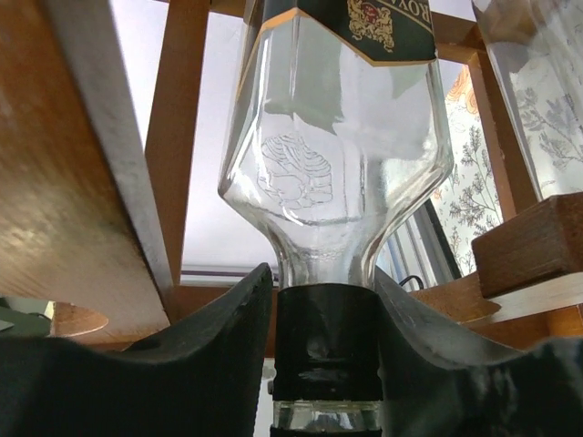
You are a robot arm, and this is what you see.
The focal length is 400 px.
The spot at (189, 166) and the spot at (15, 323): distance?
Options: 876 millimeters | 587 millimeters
587 millimeters
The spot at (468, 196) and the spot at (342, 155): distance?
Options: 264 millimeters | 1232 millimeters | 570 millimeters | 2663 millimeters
264 millimeters
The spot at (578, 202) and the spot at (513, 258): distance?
18 millimeters.
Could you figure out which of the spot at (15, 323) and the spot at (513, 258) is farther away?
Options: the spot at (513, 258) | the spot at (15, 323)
the spot at (15, 323)
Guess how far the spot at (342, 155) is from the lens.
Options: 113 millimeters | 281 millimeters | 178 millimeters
113 millimeters
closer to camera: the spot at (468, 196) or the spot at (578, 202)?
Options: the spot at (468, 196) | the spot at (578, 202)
the spot at (578, 202)
